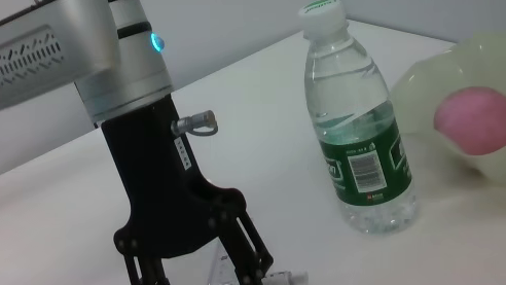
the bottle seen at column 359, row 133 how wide Approximately 5.9 cm
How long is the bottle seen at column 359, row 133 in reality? Approximately 18.5 cm
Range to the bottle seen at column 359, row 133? Approximately 44.1 cm
